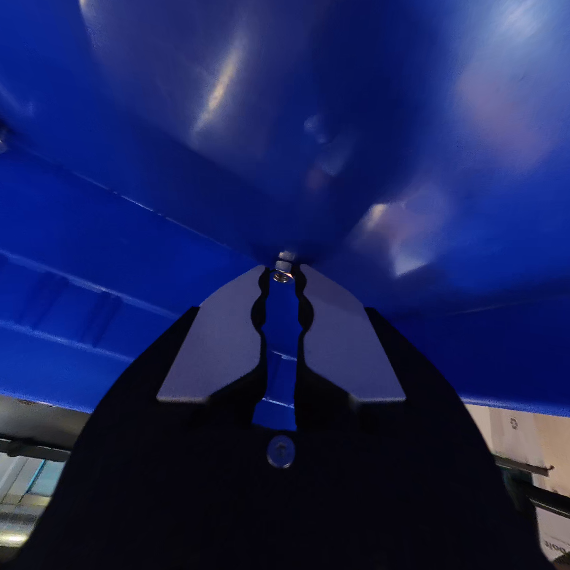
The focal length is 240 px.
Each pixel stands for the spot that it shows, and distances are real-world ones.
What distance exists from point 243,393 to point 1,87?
5.51 inches

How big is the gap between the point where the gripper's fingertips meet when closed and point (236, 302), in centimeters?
5.3

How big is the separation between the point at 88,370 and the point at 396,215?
0.15 metres

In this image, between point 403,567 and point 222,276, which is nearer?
point 403,567

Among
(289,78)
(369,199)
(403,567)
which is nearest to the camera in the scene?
(403,567)

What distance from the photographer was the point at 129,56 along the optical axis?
0.223 feet

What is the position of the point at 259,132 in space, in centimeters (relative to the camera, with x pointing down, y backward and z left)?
(-5.0, -7.8, 0.8)

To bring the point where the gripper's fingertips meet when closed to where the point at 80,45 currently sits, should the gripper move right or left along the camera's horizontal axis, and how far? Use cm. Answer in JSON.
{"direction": "left", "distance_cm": 5.8}

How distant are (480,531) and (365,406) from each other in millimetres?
27

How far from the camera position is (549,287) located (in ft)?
0.35

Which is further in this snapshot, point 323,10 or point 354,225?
point 354,225

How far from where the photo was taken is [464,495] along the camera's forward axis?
0.04 m

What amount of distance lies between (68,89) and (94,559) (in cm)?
12.6

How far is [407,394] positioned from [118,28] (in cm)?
12.3

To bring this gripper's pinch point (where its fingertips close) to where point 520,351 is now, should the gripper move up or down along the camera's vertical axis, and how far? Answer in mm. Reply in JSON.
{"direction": "down", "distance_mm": 41}

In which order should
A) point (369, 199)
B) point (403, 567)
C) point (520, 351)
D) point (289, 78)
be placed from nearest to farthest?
point (403, 567) → point (289, 78) → point (369, 199) → point (520, 351)

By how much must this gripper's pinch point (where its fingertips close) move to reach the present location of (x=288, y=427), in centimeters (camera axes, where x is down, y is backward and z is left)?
(9.3, 0.3, -0.3)

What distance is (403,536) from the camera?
3.9 cm

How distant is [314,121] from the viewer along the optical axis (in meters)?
0.07

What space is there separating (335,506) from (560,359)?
123mm

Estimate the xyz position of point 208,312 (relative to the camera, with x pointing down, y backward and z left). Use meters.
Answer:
(0.011, -0.091, 0.029)

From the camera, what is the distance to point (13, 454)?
2321mm

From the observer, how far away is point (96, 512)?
0.04 m

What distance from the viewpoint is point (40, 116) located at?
95mm

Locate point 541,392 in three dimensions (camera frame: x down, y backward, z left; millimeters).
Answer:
(46, -103, -110)

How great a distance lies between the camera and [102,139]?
0.10 m

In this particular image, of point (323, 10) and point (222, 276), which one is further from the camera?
point (222, 276)
